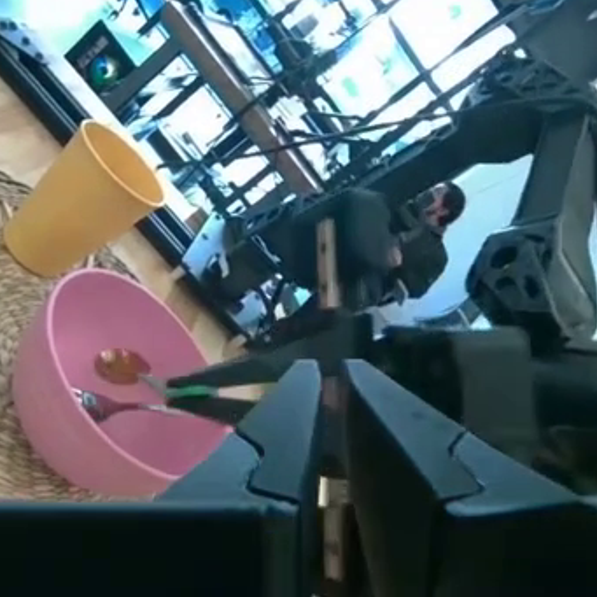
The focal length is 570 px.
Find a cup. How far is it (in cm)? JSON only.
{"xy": [97, 191], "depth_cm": 40.0}
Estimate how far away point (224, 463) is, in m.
0.066
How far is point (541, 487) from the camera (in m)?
0.060
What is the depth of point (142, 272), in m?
0.593
